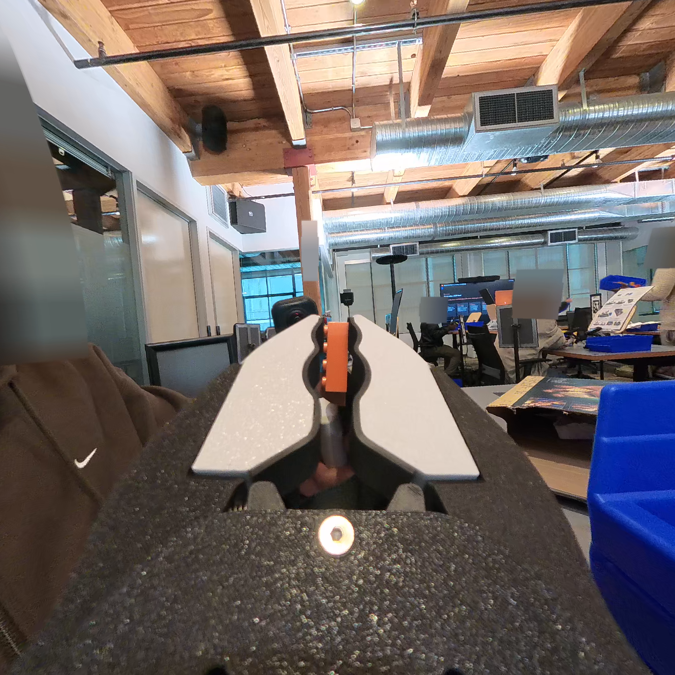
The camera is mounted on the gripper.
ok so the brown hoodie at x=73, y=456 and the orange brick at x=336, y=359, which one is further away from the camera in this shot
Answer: The brown hoodie is further away.
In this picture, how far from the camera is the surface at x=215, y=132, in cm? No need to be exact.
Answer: That's 294 cm.
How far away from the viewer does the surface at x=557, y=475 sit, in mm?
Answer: 371 mm, roughly.
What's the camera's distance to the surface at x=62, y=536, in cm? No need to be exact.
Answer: Around 22 cm.
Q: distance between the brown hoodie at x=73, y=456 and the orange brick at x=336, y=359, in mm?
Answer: Approximately 297 mm.
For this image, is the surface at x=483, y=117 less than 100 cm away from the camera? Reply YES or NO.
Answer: NO
